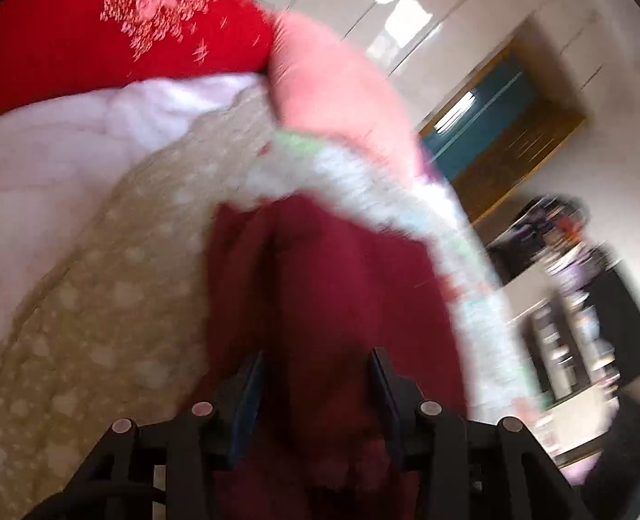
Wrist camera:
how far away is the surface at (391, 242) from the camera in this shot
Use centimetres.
25.7 cm
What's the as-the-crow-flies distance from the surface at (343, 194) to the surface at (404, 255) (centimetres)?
15.7 cm
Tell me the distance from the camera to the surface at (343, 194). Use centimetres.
37.8 cm
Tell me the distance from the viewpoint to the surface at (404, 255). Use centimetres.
25.5 cm
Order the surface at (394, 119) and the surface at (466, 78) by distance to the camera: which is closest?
The surface at (394, 119)
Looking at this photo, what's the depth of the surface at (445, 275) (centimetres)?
42.2 cm
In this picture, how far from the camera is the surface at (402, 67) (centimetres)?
160.0 cm
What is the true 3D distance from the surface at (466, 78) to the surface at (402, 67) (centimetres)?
93.8 cm
